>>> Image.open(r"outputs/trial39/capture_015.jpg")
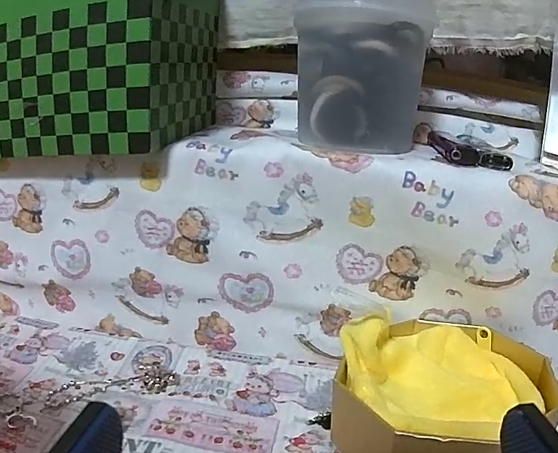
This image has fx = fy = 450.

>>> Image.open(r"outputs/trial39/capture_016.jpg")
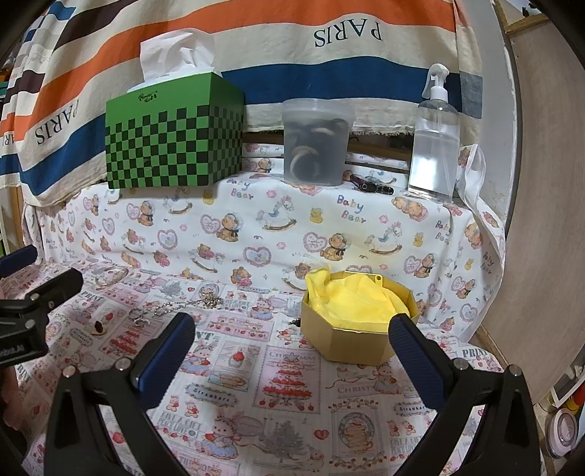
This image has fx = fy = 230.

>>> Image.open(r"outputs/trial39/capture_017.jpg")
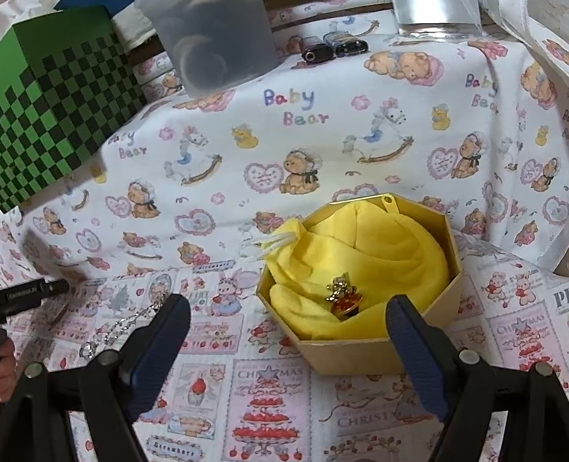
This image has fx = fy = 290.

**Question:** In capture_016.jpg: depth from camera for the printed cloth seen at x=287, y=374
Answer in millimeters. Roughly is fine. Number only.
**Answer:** 180

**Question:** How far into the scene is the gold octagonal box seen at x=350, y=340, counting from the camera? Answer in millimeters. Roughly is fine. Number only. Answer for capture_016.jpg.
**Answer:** 178

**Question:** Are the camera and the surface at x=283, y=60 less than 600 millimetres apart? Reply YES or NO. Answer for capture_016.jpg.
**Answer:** YES

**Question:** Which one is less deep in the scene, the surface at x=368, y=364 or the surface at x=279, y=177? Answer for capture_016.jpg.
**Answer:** surface at x=368, y=364

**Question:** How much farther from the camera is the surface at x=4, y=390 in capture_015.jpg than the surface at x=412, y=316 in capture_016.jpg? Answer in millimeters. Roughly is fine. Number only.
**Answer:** 42

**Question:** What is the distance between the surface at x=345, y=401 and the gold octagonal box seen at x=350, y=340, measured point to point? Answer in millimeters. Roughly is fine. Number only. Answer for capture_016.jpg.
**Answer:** 55

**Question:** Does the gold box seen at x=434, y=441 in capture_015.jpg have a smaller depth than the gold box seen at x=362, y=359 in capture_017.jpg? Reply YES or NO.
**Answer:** NO

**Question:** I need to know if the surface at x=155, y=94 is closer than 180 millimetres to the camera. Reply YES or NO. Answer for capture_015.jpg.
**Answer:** NO

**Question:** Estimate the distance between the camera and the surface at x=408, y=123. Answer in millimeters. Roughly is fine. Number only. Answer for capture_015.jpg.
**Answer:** 276

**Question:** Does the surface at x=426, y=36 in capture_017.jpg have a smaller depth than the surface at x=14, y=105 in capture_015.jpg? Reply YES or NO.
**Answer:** YES

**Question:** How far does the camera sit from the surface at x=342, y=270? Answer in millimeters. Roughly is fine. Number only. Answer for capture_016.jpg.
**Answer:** 289

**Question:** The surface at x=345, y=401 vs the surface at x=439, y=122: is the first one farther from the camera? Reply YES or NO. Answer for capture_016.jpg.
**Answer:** NO

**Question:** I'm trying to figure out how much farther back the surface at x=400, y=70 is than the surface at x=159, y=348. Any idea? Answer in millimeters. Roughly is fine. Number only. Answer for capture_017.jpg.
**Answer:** 64

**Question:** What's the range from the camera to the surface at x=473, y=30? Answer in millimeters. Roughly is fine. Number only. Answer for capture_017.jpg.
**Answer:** 147

